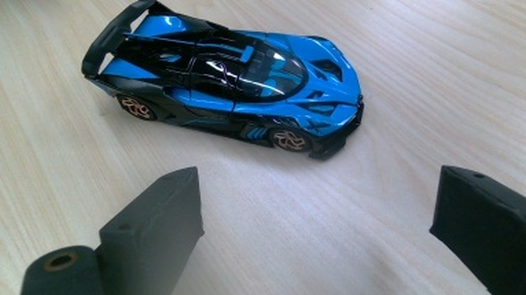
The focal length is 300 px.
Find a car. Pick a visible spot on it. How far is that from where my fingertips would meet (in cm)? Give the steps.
Where the fingertips would meet: pixel (314, 181), depth ≈ 11.2 cm
Car: pixel (260, 87), depth ≈ 14.8 cm
Ahead = object depth - fingertip depth = 14.8 - 11.2 = 3.6 cm
Right of the fingertips ≈ -2.4 cm
Down from the fingertips ≈ -4.5 cm
Straight-line distance = sqrt(ahead^2 + right^2 + down^2) = sqrt(3.6^2 + (-2.4)^2 + (-4.5)^2) = 6.2 cm
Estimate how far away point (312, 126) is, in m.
0.141
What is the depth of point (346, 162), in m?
0.158
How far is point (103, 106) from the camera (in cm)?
18.3
